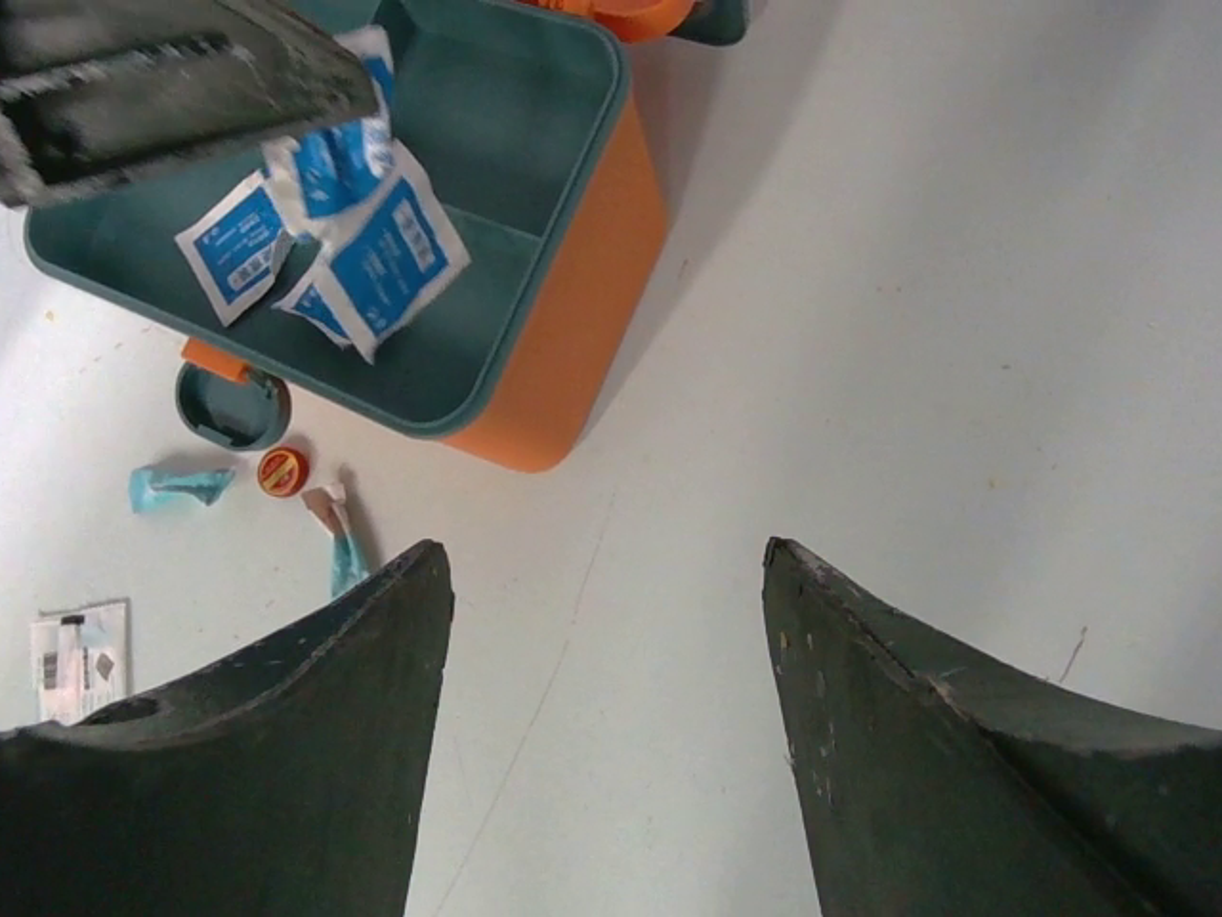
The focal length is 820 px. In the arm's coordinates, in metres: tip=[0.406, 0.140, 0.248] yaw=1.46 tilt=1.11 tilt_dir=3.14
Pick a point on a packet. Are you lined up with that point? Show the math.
Packet: at (233, 243)
Spot straight below the gripper: (717, 605)
Error right in the picture ≈ -0.181 m
Error up in the picture ≈ 0.141 m
Picture right, in the arm's axes = (cos(yaw), sin(yaw)) = (cos(1.46), sin(1.46)) = (0.111, 0.994)
Picture up, in the arm's axes = (-sin(yaw), cos(yaw)) = (-0.994, 0.111)
Move = error right × picture right + error up × picture up = -0.181 × (0.111, 0.994) + 0.141 × (-0.994, 0.111) = (-0.160, -0.164) m
Target = tip + move = (0.406, 0.140) + (-0.160, -0.164) = (0.246, -0.024) m
Length of the move = √((-0.160)² + (-0.164)²) = 0.229 m
Lined up (within 0.02 m)? 0.229 ≥ 0.02, so no
